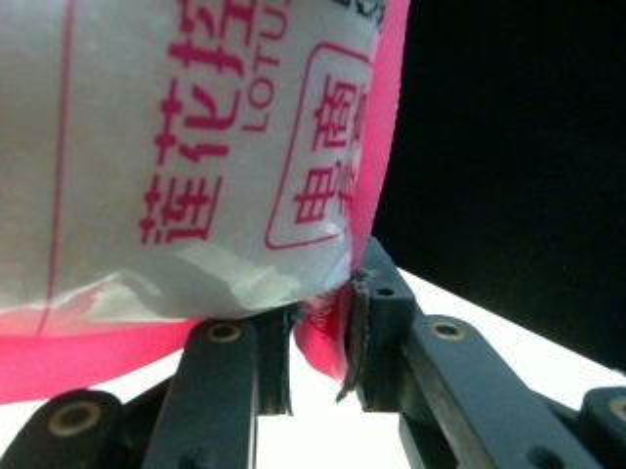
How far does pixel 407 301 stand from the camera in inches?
3.03

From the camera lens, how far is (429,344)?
71mm

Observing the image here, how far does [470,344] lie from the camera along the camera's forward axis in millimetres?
72

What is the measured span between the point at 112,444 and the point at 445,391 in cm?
4.6

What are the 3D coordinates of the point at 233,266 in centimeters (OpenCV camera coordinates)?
(-1.3, 0.5, 6.7)

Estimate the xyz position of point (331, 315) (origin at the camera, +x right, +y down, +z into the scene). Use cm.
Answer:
(0.4, 1.7, 8.7)

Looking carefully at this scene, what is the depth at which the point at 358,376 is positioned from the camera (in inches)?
3.17

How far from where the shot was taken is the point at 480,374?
6.4 cm

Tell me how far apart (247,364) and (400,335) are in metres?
0.029

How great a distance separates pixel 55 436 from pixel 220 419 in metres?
0.021

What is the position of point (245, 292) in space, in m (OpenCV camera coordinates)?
(-0.012, 0.010, 0.071)

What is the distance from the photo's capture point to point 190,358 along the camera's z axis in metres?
0.064

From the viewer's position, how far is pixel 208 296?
0.069m

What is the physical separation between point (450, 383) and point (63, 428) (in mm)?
54

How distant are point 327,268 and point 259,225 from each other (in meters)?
0.017

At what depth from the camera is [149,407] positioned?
0.208 ft

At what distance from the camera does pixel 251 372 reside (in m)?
0.062
